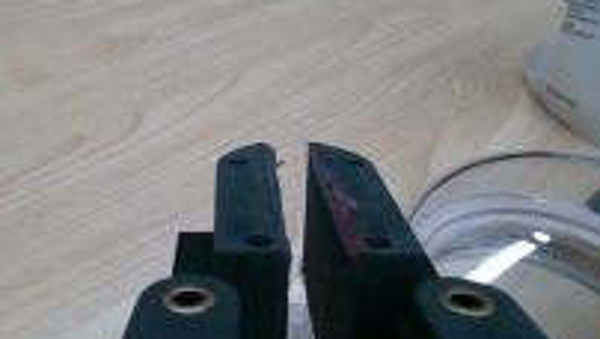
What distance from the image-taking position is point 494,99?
378 millimetres

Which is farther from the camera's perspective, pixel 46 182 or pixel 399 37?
pixel 399 37

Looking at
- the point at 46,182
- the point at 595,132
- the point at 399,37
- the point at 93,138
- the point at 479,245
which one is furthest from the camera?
the point at 399,37

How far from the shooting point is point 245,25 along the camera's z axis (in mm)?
402

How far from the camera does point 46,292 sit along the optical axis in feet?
0.753

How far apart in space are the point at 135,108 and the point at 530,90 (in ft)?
0.748

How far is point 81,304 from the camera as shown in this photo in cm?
22.8

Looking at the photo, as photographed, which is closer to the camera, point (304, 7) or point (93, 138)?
point (93, 138)

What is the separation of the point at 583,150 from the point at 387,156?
108mm

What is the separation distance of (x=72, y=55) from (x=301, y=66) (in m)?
0.130

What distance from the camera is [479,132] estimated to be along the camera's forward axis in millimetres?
351

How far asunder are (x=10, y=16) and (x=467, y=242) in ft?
1.063

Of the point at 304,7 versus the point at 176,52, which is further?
the point at 304,7

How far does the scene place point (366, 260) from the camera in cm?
7.8

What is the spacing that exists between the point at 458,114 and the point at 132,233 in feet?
0.635

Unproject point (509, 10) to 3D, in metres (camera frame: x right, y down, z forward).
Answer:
(0.146, -0.112, 0.472)

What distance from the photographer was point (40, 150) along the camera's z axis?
286 mm

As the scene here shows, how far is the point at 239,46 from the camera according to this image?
382 millimetres

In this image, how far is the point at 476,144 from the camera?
34.1 cm

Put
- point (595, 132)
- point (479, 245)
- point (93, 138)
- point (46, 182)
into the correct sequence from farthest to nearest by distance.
point (595, 132) → point (93, 138) → point (46, 182) → point (479, 245)

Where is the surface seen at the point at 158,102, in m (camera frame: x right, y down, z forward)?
(-0.073, -0.035, 0.328)

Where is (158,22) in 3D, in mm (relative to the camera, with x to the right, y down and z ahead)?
(-87, -90, 389)
